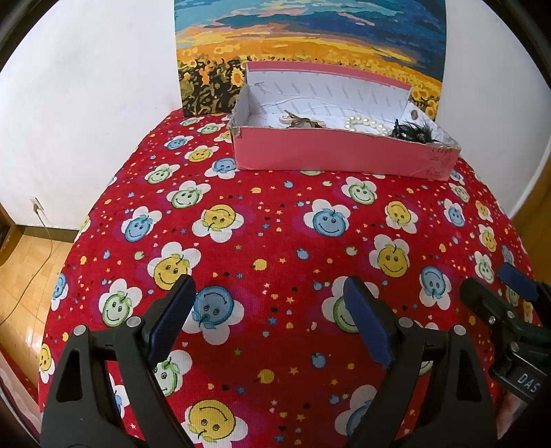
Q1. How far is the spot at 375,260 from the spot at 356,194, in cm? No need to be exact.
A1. Close to 7 cm.

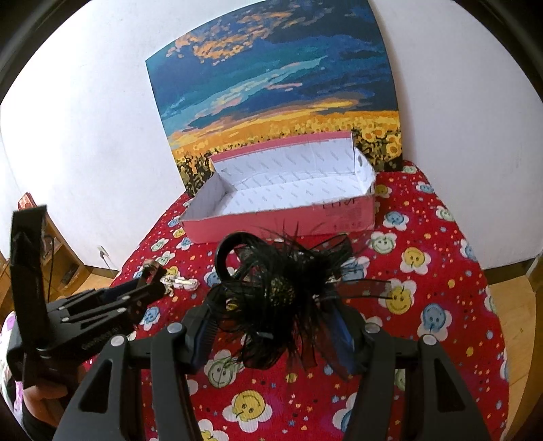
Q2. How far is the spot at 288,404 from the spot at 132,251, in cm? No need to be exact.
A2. Close to 106 cm.

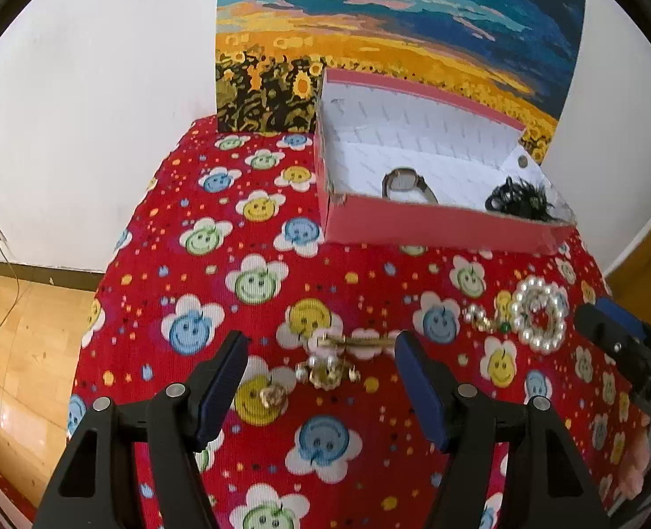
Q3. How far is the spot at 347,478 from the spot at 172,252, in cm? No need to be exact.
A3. Close to 19 cm.

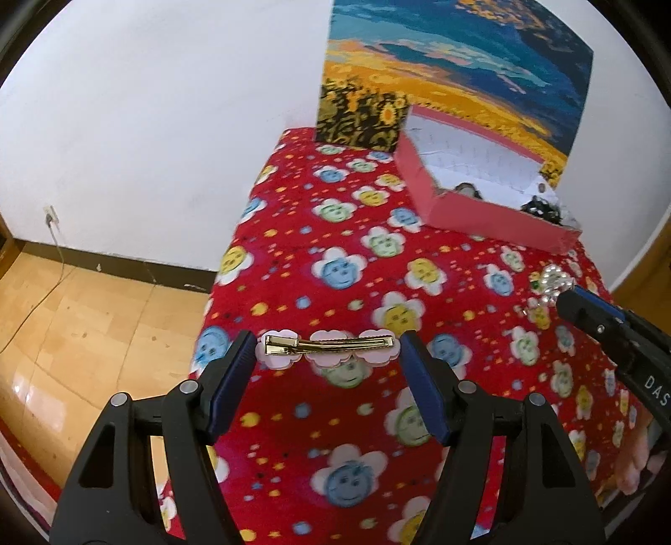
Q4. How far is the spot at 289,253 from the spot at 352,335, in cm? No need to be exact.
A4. Close to 8 cm.

